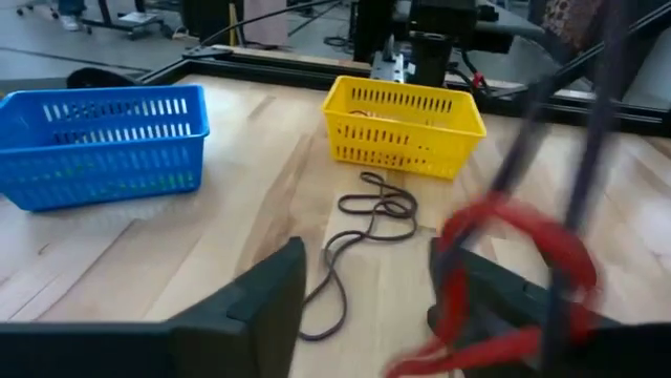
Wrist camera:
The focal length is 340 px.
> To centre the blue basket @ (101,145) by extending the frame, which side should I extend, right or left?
left
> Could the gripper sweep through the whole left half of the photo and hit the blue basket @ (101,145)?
yes
